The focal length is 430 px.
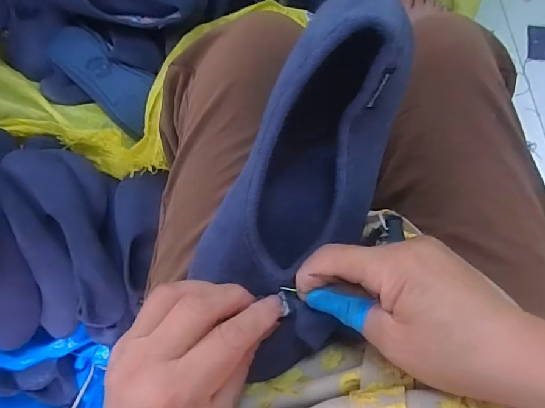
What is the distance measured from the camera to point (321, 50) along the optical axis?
0.214 metres

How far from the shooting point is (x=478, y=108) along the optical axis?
1.051ft

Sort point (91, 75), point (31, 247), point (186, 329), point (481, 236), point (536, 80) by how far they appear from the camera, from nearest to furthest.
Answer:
point (186, 329) → point (481, 236) → point (31, 247) → point (91, 75) → point (536, 80)

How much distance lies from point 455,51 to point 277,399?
0.283 meters

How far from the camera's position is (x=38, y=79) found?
675 mm

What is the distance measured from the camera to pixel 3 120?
63.6 cm

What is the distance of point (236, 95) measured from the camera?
0.962 ft

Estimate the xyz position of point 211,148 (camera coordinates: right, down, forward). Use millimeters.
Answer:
(-42, -39, 302)

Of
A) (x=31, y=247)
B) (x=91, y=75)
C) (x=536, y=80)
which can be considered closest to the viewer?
(x=31, y=247)

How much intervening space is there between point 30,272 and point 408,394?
52.2cm

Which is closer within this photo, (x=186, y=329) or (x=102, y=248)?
(x=186, y=329)

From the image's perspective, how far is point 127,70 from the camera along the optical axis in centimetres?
64.4

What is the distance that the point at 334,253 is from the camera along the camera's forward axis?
0.772ft

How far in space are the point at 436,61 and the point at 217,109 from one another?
0.174 m

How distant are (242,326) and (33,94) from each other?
0.573 metres

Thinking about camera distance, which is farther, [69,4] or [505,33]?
[505,33]

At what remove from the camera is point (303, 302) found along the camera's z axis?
26.5cm

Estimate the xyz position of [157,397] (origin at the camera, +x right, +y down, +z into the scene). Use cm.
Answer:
(-5.4, 9.2, 20.6)

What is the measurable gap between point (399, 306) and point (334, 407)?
68 mm

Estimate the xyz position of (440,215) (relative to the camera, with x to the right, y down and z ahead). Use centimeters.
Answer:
(13.0, 0.9, 32.8)

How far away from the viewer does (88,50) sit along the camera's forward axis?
642mm

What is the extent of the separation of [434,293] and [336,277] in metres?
0.052

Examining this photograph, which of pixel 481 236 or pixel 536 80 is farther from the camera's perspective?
pixel 536 80
